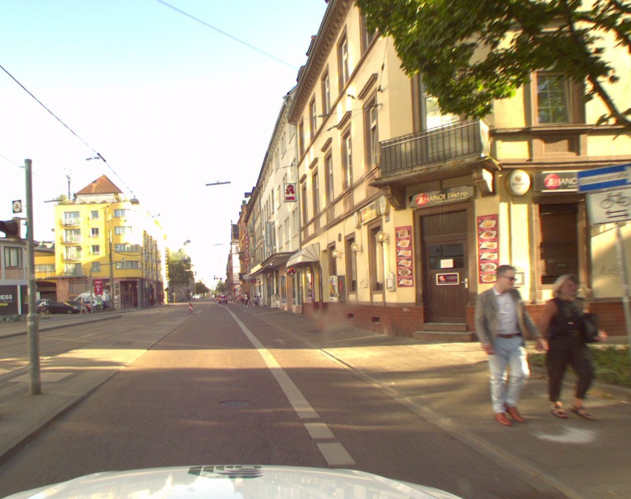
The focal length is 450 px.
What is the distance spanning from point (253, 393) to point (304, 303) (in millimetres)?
19978

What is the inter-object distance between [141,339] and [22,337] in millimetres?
8281

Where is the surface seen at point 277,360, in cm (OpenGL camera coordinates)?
(-86, -244, -984)

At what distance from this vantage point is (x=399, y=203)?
13.1 metres

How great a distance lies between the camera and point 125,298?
229ft

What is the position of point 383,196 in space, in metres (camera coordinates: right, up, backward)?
(1.66, 1.33, -12.70)

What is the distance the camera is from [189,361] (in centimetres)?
965

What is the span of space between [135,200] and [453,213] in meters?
11.0

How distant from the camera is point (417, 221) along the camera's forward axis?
13.2 meters

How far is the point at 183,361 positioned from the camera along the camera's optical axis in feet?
31.3

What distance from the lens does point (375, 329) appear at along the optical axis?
14.7 meters

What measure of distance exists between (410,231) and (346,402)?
7238 millimetres

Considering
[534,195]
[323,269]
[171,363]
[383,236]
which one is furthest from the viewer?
[323,269]

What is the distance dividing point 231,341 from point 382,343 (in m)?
4.70

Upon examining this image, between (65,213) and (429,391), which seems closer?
(429,391)

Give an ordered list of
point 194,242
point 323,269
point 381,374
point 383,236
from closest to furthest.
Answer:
point 381,374 → point 383,236 → point 323,269 → point 194,242

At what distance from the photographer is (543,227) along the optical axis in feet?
40.9

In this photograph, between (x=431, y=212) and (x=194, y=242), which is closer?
(x=431, y=212)

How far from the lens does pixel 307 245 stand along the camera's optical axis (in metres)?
25.5

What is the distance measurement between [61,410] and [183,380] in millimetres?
2509

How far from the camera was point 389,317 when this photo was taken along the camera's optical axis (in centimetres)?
1367

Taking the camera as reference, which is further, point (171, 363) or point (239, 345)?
point (239, 345)

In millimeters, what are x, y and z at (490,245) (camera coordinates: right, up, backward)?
(4115, 42, -12226)
